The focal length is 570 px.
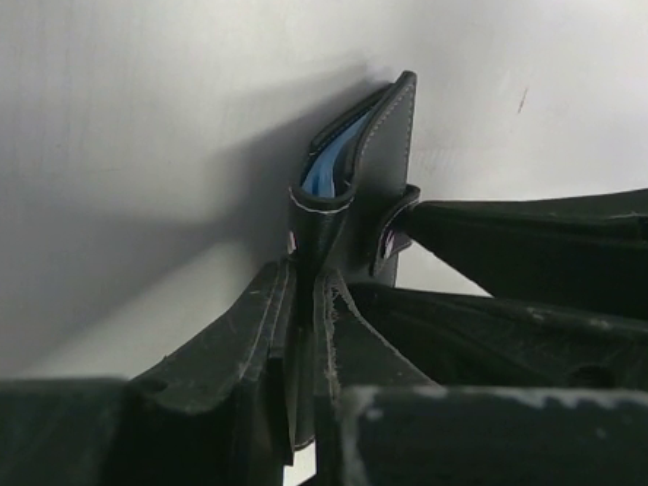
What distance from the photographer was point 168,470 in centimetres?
4.3

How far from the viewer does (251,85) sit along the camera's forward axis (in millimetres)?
142

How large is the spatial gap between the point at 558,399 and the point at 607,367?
0.098 m

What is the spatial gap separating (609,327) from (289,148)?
93mm

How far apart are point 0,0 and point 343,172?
82 millimetres

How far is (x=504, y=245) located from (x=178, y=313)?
10.2cm

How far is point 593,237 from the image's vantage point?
0.165 meters

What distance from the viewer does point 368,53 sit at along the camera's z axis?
0.549ft

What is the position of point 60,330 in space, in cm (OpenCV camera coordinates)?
(-6.2, 2.1, 13.6)

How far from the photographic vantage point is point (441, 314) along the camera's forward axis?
0.151 m

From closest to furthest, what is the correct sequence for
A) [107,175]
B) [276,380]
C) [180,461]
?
1. [180,461]
2. [276,380]
3. [107,175]

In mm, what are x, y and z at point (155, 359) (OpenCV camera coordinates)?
(-48, 33, 164)

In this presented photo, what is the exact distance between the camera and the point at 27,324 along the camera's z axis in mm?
129

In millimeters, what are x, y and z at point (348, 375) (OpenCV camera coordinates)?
(3, 18, 79)

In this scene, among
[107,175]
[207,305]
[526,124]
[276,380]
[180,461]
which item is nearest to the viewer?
[180,461]

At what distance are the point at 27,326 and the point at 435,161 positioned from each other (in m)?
0.156

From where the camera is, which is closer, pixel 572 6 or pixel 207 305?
pixel 207 305

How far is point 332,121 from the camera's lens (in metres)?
0.167

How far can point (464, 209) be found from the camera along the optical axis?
18.7 cm

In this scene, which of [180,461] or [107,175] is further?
[107,175]

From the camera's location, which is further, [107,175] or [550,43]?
[550,43]

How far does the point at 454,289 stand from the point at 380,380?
23.2 centimetres

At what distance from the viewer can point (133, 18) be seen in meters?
0.112
